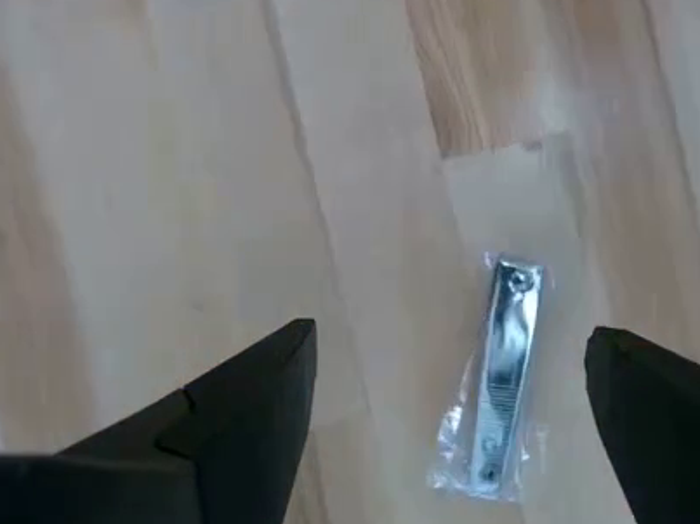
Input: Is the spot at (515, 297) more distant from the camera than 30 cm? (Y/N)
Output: N
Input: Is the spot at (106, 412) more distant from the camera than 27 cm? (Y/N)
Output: N
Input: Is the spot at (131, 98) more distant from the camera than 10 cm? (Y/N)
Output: Y
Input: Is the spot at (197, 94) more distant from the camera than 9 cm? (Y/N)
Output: Y
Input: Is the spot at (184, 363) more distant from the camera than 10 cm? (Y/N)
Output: Y
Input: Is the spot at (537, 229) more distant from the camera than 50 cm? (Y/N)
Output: N
